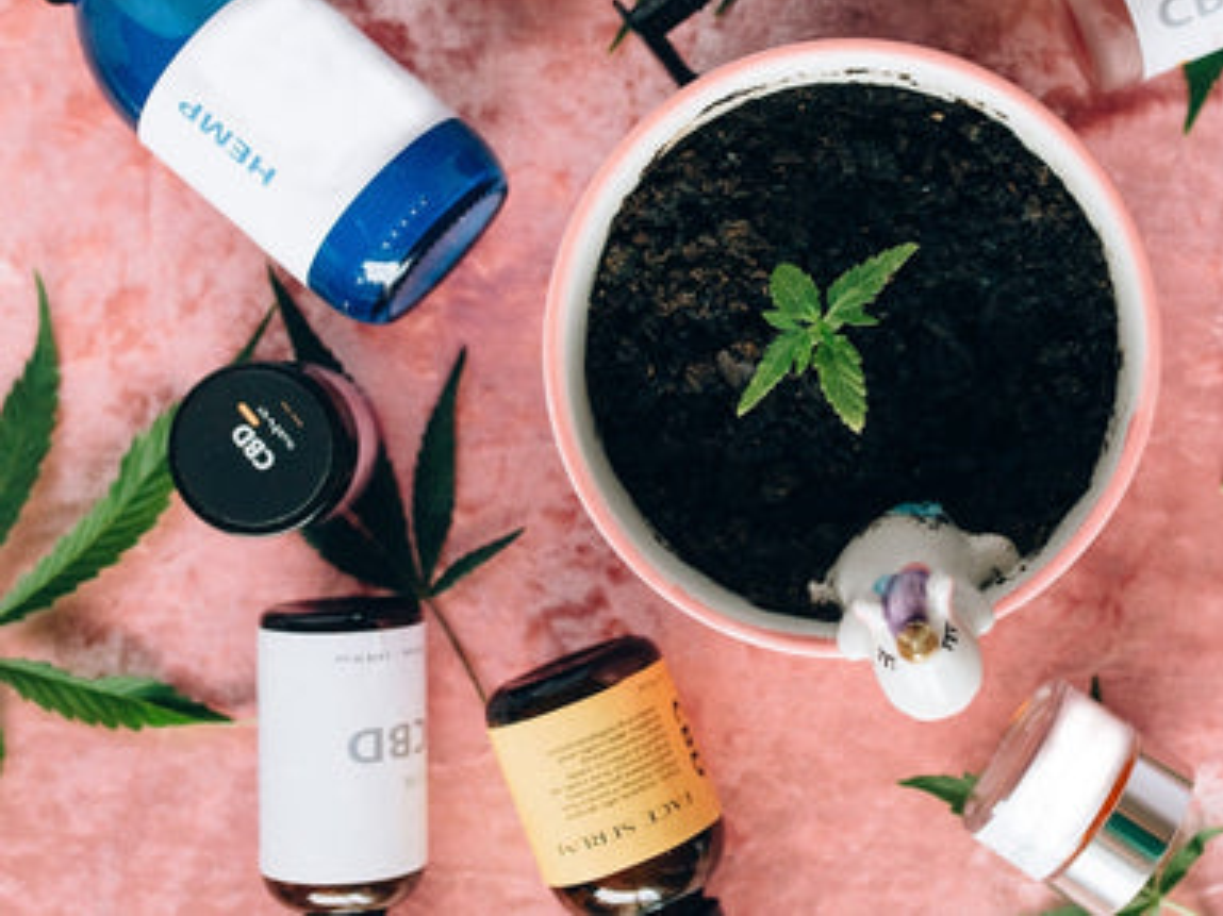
**i need the depth for the white ceramic pot at pixel 787,78
Roughly is fine. Reply in plain English.**
The camera depth at the white ceramic pot at pixel 787,78 is 42 cm.

**Tell me the distance between the point at 148,295 and the white ceramic pot at pixel 787,78. Roughly is fine. Reply in plain English.**
The Euclidean distance from the point at 148,295 to the white ceramic pot at pixel 787,78 measures 18 cm.

**What distance separates the point at 930,288 from the point at 854,438? Roughly is fine. Reply in plain English.**
The direct distance between the point at 930,288 and the point at 854,438 works out to 4 cm.

